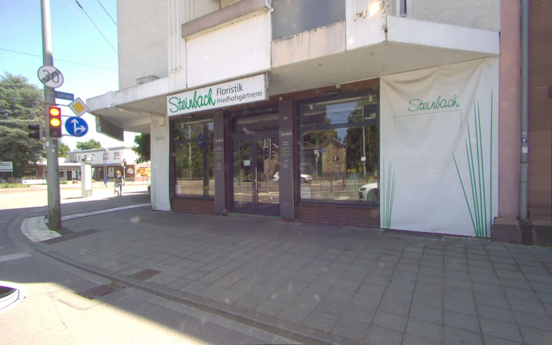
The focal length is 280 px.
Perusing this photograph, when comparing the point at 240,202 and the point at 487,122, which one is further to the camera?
the point at 240,202

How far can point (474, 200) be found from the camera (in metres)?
5.42

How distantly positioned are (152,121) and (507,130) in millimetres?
10136

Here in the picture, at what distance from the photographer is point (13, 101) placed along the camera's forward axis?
155 feet

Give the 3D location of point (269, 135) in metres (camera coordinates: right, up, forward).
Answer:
(-0.19, 1.12, 7.78)

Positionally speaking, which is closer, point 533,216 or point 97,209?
point 533,216

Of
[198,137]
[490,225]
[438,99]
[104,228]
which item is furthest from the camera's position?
[198,137]

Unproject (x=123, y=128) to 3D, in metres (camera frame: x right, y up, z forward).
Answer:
(-6.84, 2.10, 12.61)

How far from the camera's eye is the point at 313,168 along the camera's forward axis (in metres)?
7.73

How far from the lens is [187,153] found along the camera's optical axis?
10.5m

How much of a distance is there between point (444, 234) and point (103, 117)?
36.3 feet

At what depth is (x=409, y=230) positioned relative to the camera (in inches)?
236

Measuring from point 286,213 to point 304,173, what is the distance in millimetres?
1224

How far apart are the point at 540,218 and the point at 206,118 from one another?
27.5 ft

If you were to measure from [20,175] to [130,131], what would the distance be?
53.5 m

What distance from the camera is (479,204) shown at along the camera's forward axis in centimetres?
538

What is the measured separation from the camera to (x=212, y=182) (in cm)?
939

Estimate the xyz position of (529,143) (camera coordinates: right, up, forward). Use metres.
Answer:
(4.38, 0.57, 4.88)

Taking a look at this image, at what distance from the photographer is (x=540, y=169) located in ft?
16.2

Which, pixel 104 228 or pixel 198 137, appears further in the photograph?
pixel 198 137

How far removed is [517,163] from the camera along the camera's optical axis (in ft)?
16.7

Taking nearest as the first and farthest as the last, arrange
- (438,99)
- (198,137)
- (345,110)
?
1. (438,99)
2. (345,110)
3. (198,137)

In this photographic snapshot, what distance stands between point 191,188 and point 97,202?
7933mm
